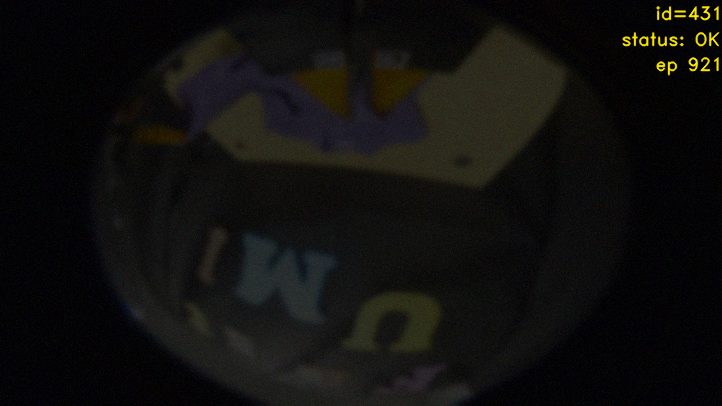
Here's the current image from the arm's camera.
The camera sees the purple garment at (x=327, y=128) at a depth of 48.6 centimetres.
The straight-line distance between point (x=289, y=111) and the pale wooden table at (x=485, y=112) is 47.2 centimetres.
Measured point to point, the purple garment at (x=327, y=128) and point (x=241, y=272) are 71.5 centimetres apart.
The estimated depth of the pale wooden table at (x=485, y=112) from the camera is 29.5 centimetres.
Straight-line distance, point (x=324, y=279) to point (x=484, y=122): 72.8 centimetres.
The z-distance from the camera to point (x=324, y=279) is 56.7 centimetres.
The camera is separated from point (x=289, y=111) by 37.9 centimetres.
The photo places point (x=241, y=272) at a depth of 57.6 centimetres.
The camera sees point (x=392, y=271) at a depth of 56.3 centimetres.
